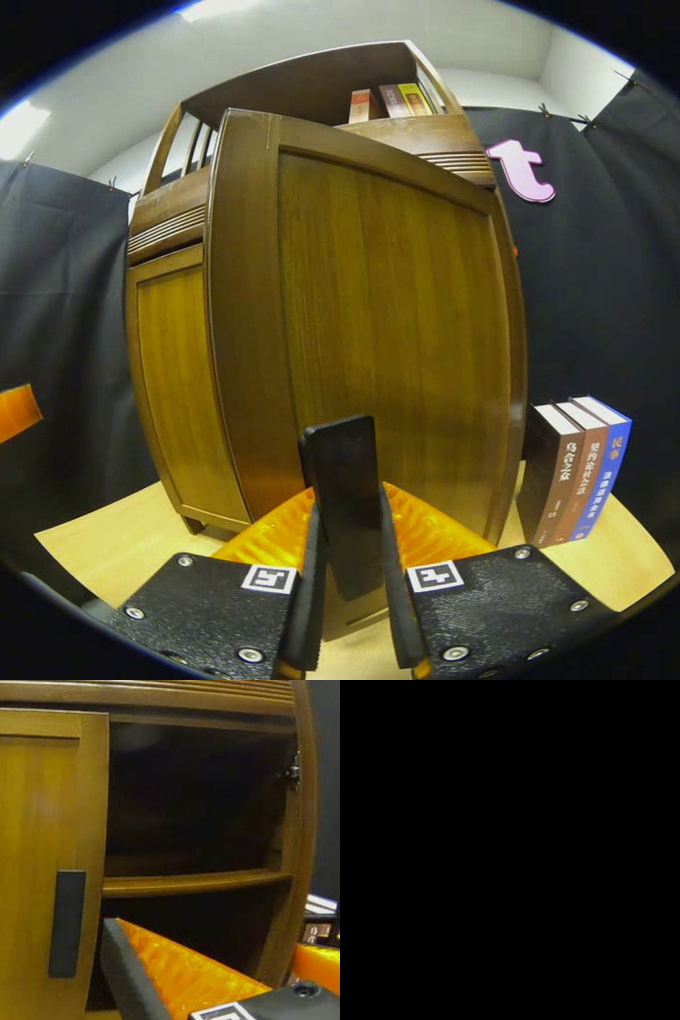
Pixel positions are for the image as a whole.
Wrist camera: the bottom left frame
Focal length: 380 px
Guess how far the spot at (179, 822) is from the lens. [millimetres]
Close to 831 mm.
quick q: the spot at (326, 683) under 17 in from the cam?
no
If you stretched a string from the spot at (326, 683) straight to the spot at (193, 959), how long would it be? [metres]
Approximately 1.194 m.
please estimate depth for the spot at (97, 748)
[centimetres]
I'd say 38.2 cm.
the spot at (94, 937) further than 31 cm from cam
yes
